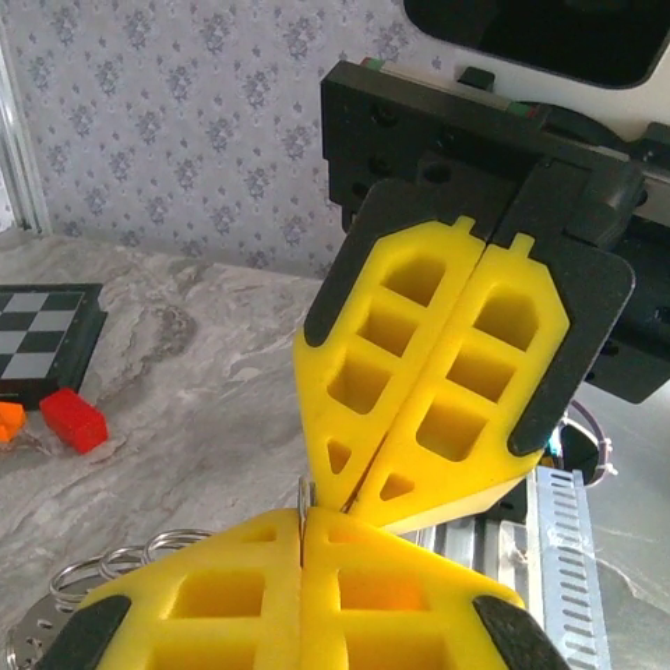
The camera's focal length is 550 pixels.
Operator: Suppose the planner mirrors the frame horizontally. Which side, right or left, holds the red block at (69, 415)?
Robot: Right.
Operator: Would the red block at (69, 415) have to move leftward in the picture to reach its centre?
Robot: No.
